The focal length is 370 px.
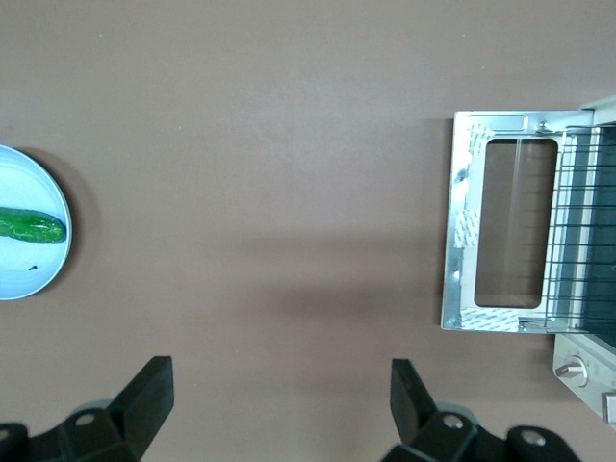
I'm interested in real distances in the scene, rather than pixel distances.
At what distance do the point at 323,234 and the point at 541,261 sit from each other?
1.026ft

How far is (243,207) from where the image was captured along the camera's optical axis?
0.53m

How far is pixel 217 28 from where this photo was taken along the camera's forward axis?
1.636 ft

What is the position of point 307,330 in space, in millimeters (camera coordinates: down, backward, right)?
(149, -557, -7)

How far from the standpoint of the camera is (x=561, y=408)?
0.56 metres

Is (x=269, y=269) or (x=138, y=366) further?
(x=138, y=366)

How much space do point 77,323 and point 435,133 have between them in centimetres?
60.8

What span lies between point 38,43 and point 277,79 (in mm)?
339

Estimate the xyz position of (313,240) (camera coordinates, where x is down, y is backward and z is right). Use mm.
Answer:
(12, -536, 1)

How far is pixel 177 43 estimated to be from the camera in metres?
0.50

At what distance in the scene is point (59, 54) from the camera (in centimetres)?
51.4

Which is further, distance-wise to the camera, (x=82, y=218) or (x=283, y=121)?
(x=82, y=218)

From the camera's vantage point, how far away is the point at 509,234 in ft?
1.71

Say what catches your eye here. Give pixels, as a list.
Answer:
- glass pane (514, 220)

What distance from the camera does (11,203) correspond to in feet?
1.79

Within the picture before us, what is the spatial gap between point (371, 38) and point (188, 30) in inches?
9.77

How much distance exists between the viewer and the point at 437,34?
0.49 metres
